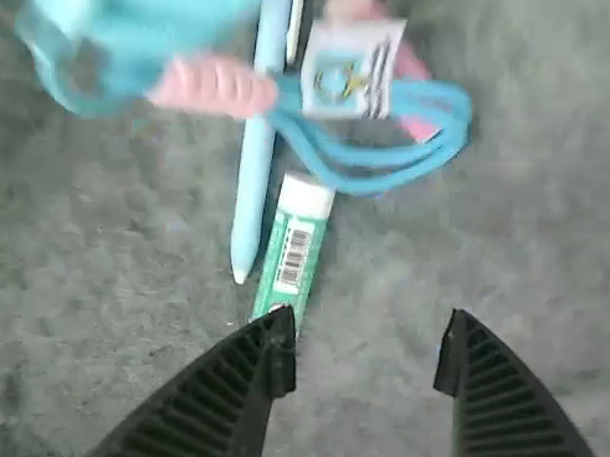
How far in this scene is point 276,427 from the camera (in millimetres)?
246

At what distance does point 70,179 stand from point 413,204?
13.5 centimetres

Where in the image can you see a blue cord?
(370, 158)

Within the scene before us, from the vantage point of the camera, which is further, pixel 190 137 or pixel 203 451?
pixel 190 137

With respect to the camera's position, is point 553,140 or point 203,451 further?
point 553,140

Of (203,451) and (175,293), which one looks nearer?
(203,451)

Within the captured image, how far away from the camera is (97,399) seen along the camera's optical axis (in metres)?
0.244

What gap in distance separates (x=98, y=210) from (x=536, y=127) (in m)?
0.176

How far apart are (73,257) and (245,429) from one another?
0.515 feet

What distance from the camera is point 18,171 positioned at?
225 mm

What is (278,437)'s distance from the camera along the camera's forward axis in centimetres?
24.7

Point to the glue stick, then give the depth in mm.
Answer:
[288, 251], 227 mm

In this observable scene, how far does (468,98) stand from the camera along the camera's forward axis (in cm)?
21.5

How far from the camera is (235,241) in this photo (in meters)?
0.225

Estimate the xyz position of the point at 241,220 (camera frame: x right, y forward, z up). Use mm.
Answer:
(-25, 222, 3)

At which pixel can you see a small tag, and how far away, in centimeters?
(343,70), 20.8 centimeters

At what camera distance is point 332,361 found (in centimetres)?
23.9

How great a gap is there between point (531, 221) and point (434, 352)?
6.9cm

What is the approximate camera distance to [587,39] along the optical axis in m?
0.211

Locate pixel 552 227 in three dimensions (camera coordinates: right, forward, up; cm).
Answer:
(10.2, 22.6, 0.0)
